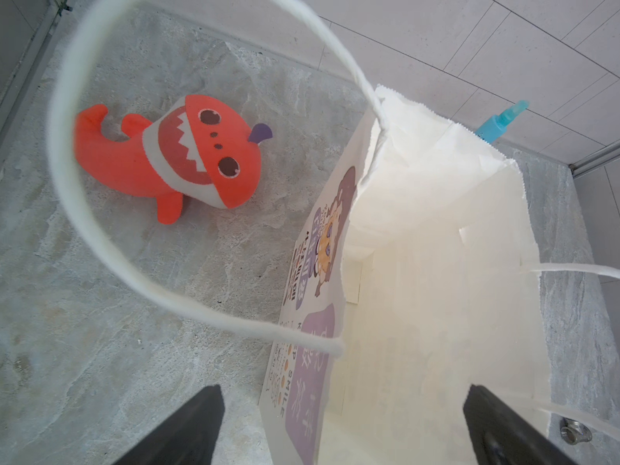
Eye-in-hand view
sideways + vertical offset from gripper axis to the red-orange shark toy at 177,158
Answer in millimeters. It's 179 millimeters to the left and 40 millimeters up.
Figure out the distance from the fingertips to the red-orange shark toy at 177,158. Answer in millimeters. 296 millimeters away.
